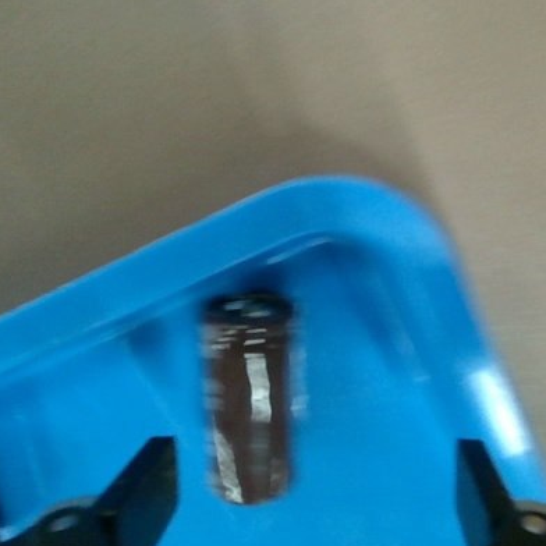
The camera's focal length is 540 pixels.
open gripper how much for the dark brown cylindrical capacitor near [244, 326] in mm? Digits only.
24
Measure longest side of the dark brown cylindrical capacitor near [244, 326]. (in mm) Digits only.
67
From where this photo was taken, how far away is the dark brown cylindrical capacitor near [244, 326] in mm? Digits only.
156
